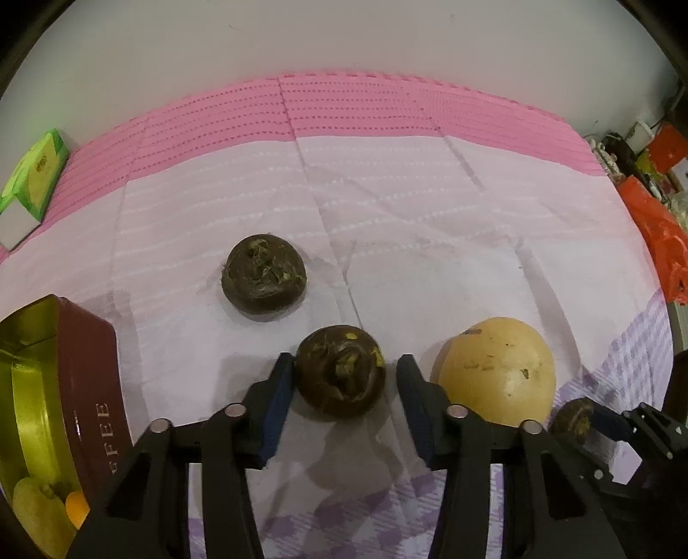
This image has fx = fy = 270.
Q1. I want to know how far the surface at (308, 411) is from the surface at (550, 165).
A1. Approximately 387 mm.

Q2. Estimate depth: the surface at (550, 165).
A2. Roughly 243 mm.

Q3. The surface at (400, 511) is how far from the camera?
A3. It's about 97 mm away.

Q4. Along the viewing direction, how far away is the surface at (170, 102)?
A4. Roughly 196 mm from the viewpoint.

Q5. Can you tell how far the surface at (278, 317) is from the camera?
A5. Roughly 129 mm.

